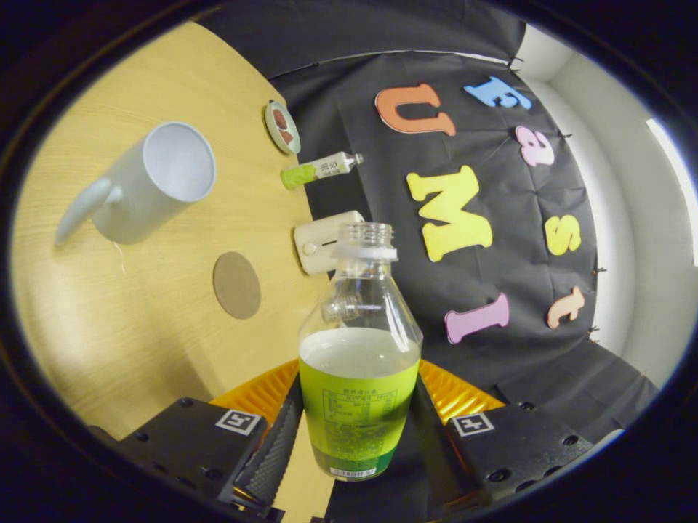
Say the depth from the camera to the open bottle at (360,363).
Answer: 0.093m.
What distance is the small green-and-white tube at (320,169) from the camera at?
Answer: 0.543m.
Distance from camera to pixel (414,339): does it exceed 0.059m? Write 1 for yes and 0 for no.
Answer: 1
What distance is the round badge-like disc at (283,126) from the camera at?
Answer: 0.573m.
